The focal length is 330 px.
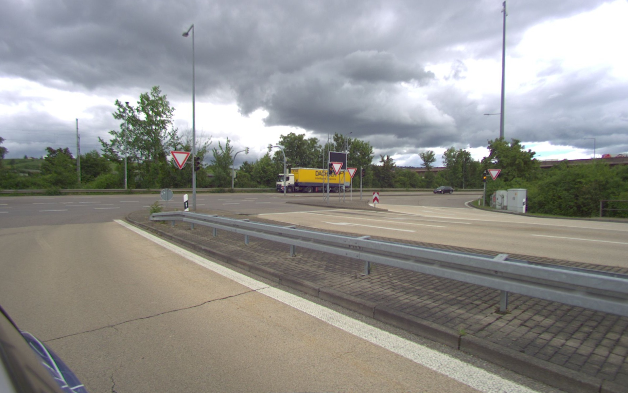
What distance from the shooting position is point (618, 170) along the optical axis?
2141 cm

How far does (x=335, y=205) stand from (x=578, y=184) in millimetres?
17121

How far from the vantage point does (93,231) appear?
38.6 ft

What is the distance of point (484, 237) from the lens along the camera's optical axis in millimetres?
9403

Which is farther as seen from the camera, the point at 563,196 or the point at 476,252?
the point at 563,196

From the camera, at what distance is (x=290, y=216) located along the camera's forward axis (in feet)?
58.3

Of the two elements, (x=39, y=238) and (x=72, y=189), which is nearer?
(x=39, y=238)

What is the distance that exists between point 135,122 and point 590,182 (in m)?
48.4

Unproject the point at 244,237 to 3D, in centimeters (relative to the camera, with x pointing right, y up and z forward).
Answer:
(-161, -101, 810)

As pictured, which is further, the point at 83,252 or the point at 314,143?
the point at 314,143

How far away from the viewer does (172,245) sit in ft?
29.8

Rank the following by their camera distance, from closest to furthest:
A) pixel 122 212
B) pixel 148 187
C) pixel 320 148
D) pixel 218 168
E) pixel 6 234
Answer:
pixel 6 234 < pixel 122 212 < pixel 148 187 < pixel 218 168 < pixel 320 148

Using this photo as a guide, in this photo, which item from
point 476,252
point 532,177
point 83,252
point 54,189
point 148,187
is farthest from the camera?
point 148,187

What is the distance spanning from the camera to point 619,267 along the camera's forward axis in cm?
509

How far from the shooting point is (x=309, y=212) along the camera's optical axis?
20.8m

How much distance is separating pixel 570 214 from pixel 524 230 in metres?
15.2

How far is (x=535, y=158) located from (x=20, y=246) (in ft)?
137

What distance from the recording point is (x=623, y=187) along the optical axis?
65.4 ft

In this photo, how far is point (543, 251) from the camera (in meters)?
7.17

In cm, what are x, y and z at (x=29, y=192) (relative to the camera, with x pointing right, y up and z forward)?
(-3126, 35, 3644)

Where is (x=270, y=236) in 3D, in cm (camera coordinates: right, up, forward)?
(-77, -80, 657)

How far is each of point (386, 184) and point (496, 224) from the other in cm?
5995

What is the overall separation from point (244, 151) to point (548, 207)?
3727 centimetres
